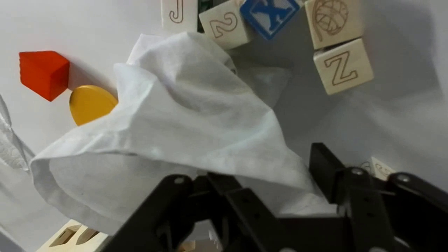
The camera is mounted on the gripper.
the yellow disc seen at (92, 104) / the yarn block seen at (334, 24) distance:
25.0 cm.
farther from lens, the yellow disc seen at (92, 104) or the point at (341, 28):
The yellow disc seen at (92, 104).
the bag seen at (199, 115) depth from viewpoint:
15.6 cm.
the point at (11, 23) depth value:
28.9 cm.
